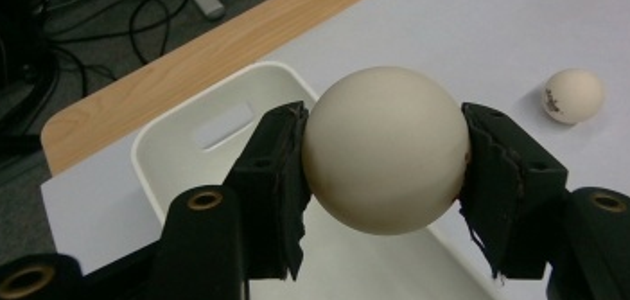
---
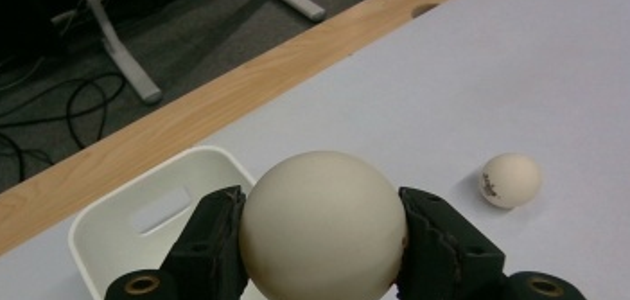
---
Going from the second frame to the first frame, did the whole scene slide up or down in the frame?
Up
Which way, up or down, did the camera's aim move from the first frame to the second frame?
Up
